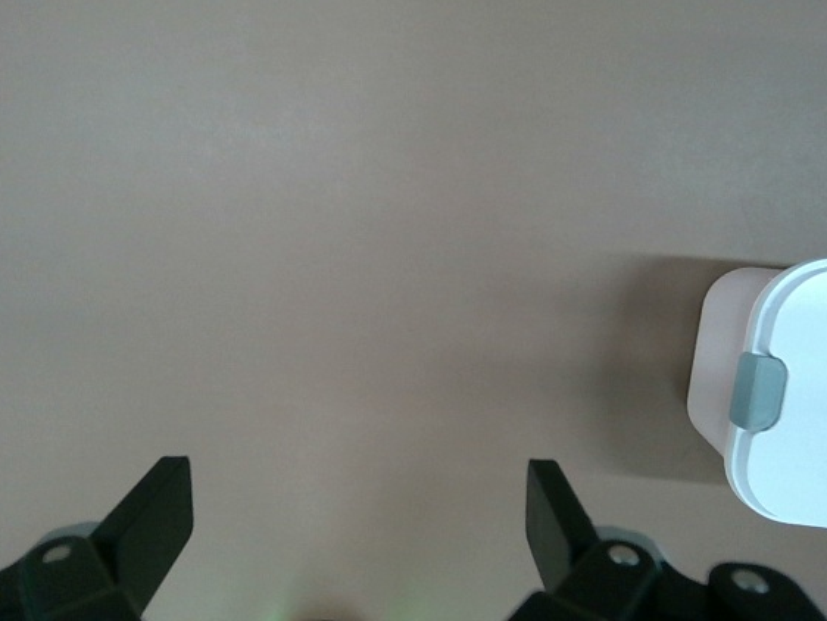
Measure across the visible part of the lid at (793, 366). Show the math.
True size ≈ 22.4 cm
Opposite edges: (793, 268), (793, 523)
Size in the image = 523 − 268 = 255 px
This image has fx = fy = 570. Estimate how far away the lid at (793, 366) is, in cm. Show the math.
Distance = focal length × true size / size in the image = 570 × 22.4 / 255 = 50.1 cm
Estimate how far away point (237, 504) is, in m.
0.67
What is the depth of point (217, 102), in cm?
61.3
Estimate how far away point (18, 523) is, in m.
0.68
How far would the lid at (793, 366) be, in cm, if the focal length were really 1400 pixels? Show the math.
Distance = focal length × true size / size in the image = 1400 × 22.4 / 255 = 123.0 cm
